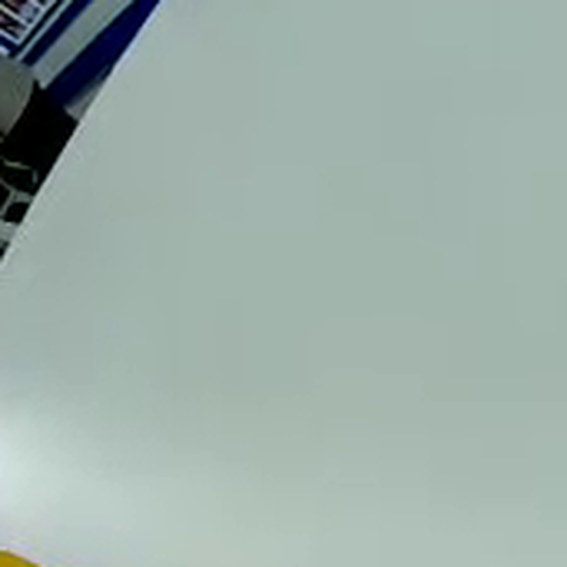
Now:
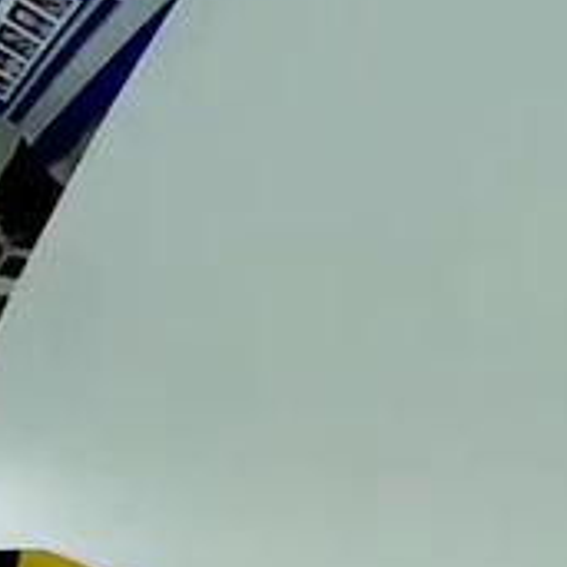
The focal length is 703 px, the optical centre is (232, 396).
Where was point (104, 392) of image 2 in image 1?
[87, 362]
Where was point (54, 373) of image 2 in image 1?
[42, 334]
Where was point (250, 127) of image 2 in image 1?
[253, 94]
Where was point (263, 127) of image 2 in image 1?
[266, 95]
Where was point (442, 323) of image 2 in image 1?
[431, 330]
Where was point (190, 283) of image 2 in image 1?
[180, 255]
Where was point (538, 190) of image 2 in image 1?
[545, 194]
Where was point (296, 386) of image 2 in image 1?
[276, 380]
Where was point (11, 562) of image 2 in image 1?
out of view
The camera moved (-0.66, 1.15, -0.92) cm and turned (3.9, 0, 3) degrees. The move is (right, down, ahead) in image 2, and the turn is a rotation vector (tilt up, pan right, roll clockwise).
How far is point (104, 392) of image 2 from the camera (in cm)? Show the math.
Match in image 1: (87, 362)
Lens distortion: small
Without the rotation = (87, 362) rotated by (-3.9, 0, -3) degrees = (87, 417)
Shift in y = 417 - 392 = 25 px
Pixels from centre = 417 - 396 = 21 px
Depth = (focal length · move down - pixels from centre · move ahead) / shift = (703 · 1.15 - 21 · (-0.92)) / 25 = (808.45 - (-19.32)) / 25 = 827.77 / 25 = 33.1 cm
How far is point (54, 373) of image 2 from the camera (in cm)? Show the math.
Match in image 1: (42, 334)
Lens distortion: small
Without the rotation = (42, 334) rotated by (-3.9, 0, -3) degrees = (41, 392)
Shift in y = 392 - 373 = 19 px
Pixels from centre = 392 - 396 = -4 px
Depth = (focal length · move down - pixels from centre · move ahead) / shift = (703 · 1.15 - (-4) · (-0.92)) / 19 = (808.45 - 3.68) / 19 = 804.77 / 19 = 42.4 cm
